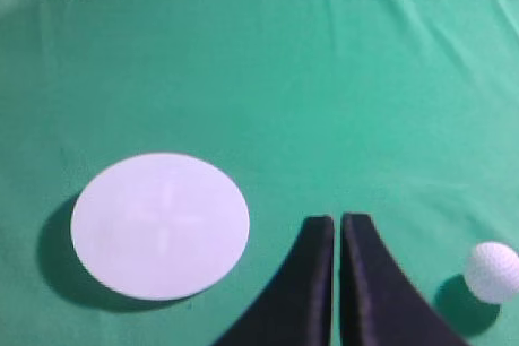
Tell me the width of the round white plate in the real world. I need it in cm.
11.8 cm.
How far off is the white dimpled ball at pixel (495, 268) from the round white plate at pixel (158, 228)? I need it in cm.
22.9 cm.
